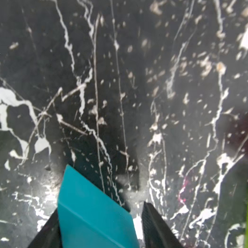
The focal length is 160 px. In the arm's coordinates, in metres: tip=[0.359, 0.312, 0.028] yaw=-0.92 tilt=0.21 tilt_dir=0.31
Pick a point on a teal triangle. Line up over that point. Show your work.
Teal triangle: at (95, 223)
Spot straight below the gripper: (109, 210)
Offset right in the picture ~ -0.009 m
Offset up in the picture ~ 0.010 m, after correcting for the viewing angle (in raw pixels, the point is below the landing spot)
Picture right, in the arm's axes = (cos(yaw), sin(yaw)) = (cos(-0.92), sin(-0.92)) = (0.606, -0.796)
Picture up, in the arm's axes = (-sin(yaw), cos(yaw)) = (0.796, 0.606)
Move = offset right * picture right + offset up * picture up = -0.009 * (0.606, -0.796) + 0.010 * (0.796, 0.606) = (0.003, 0.013) m
Goal = tip + move = (0.359, 0.312) + (0.003, 0.013) = (0.362, 0.325) m
Length of the move = sqrt(0.003**2 + 0.013**2) = 0.013 m
Lined up before the move (within 0.02 m)? 0.013 < 0.02, so yes
